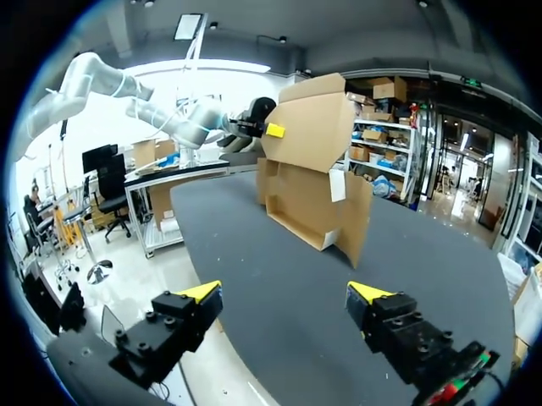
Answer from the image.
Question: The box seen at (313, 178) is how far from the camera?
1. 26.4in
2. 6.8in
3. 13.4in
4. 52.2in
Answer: 3

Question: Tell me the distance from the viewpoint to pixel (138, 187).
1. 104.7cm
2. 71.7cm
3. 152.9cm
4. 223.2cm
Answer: 1

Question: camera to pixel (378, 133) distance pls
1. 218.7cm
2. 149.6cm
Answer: 1

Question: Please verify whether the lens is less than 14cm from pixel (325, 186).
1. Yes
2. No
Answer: 2

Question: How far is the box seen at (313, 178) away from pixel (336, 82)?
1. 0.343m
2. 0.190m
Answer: 2

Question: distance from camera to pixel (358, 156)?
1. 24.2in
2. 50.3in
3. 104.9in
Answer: 3

